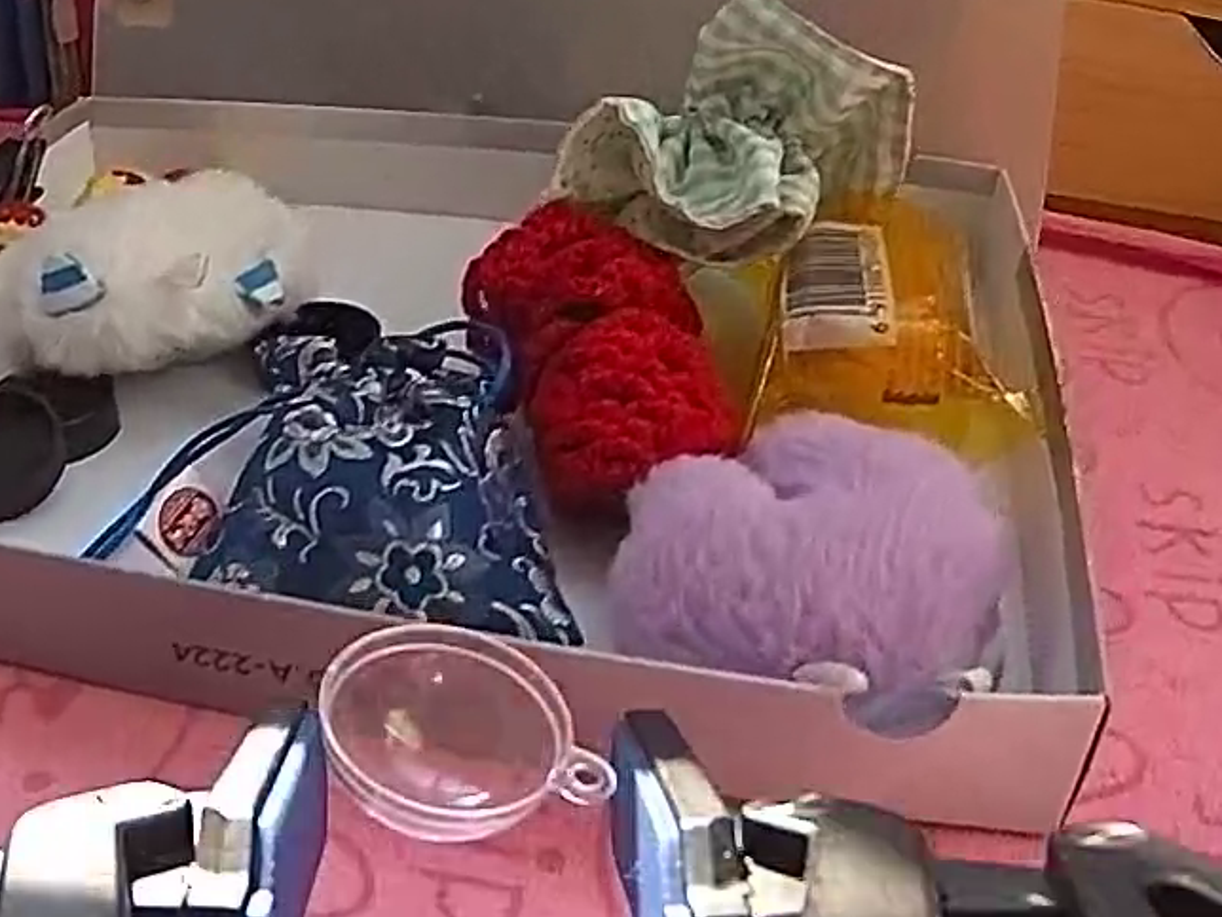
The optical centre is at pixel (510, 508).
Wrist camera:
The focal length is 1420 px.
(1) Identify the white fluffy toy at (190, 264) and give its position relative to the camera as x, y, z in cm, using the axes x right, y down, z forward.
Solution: (-6.5, -3.1, 32.7)
